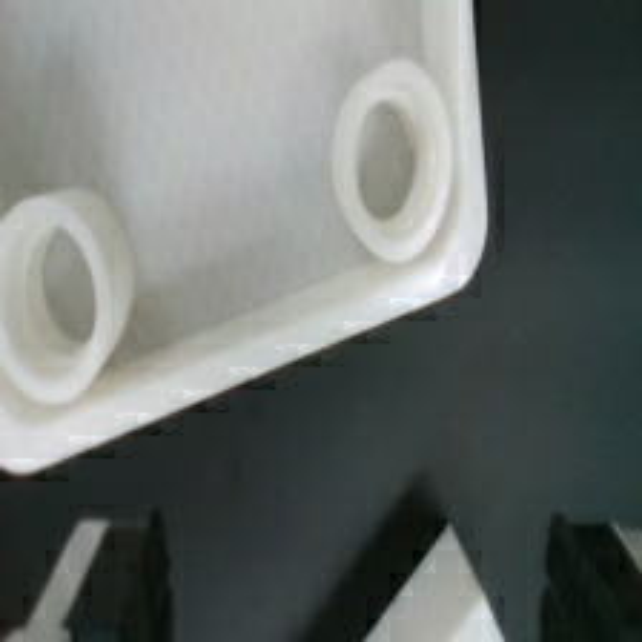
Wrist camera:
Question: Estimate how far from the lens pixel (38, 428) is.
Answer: Seen from the camera, pixel (38, 428) lies at a depth of 12.8 centimetres.

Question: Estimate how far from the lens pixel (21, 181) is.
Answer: Seen from the camera, pixel (21, 181) lies at a depth of 14.6 centimetres.

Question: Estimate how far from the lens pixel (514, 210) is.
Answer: Seen from the camera, pixel (514, 210) lies at a depth of 17.0 centimetres.

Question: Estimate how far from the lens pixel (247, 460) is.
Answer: Seen from the camera, pixel (247, 460) lies at a depth of 16.6 centimetres.

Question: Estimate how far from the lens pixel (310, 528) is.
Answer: Seen from the camera, pixel (310, 528) lies at a depth of 17.3 centimetres.

